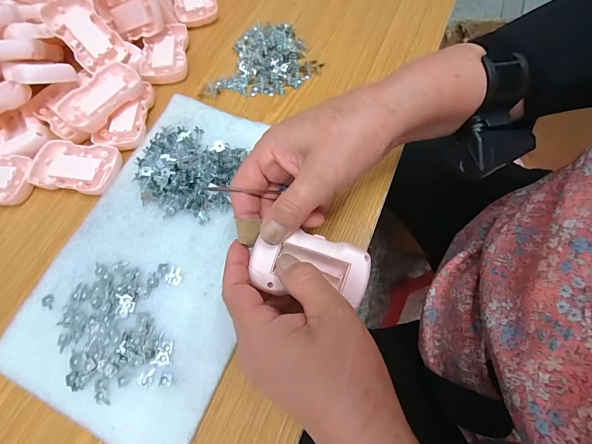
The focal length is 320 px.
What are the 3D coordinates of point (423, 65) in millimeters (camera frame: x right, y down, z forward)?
(88, -108, 216)

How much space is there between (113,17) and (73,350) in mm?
396

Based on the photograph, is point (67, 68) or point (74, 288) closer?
point (74, 288)

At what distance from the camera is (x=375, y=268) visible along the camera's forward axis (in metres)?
1.014

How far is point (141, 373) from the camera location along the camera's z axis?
9.71 inches

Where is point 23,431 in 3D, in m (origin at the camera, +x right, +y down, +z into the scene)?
(-0.217, 0.167, 0.251)

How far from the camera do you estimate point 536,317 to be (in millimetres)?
224

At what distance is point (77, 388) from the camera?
0.245 m

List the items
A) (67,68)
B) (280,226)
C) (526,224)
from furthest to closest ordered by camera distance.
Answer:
(67,68) > (526,224) > (280,226)

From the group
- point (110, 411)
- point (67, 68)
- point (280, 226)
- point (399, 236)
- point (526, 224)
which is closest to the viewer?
point (280, 226)

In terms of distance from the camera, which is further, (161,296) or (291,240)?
(161,296)

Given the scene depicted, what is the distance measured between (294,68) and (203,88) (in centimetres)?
11.1

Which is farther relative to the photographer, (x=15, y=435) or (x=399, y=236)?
(x=399, y=236)

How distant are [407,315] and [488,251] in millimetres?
756

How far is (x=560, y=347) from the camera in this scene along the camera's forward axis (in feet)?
0.664

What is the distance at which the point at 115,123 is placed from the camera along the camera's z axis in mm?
341

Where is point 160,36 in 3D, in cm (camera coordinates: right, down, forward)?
(-17.1, -23.4, 39.9)

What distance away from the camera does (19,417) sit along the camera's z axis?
25.7cm

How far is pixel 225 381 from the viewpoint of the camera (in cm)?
24.8

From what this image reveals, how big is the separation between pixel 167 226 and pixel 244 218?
0.337 feet

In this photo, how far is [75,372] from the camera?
25.0 centimetres

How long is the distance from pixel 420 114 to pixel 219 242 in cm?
19.3

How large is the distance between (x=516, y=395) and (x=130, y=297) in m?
0.303
